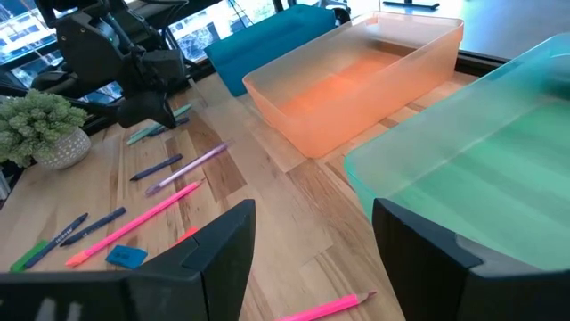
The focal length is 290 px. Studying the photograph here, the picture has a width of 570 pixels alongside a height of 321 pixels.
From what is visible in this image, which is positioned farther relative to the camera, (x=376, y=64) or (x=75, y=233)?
(x=376, y=64)

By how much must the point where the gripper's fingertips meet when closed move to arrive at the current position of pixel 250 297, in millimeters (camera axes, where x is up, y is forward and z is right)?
(-97, 136, -45)

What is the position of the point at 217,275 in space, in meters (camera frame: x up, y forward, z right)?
(-0.026, 0.066, -0.017)

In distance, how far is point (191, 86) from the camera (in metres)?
0.685

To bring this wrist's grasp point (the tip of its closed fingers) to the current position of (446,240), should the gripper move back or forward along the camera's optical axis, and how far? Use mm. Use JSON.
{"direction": "back", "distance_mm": 37}

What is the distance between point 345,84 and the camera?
465 millimetres

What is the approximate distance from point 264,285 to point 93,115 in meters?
0.624

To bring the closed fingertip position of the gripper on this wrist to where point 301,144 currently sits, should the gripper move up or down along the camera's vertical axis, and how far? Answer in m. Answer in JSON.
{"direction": "up", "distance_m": 0.039}

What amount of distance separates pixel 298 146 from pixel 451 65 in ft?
0.744

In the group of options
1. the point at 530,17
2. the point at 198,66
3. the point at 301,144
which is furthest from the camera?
the point at 198,66

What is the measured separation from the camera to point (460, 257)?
6.3cm

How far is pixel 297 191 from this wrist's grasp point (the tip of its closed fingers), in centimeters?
21.3

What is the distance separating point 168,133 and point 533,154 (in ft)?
1.740

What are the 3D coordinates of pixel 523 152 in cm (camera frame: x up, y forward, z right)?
(0.8, 26.6, 21.6)

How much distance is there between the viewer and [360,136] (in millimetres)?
357

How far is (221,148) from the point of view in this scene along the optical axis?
43.4 centimetres

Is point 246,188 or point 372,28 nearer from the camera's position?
point 246,188

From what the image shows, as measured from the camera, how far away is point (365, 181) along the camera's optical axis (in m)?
0.255

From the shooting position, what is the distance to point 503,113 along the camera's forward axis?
291 mm

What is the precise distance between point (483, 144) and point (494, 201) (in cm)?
7.3

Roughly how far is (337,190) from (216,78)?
49.5 cm

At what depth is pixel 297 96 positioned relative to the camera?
1.589 feet

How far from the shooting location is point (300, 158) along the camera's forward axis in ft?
1.188

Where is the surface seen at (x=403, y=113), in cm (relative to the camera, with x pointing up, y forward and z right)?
(6.0, 36.4, 14.1)

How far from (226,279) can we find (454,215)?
231 mm

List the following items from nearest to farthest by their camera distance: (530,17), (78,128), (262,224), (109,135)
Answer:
1. (262,224)
2. (530,17)
3. (78,128)
4. (109,135)

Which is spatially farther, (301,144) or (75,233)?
(75,233)
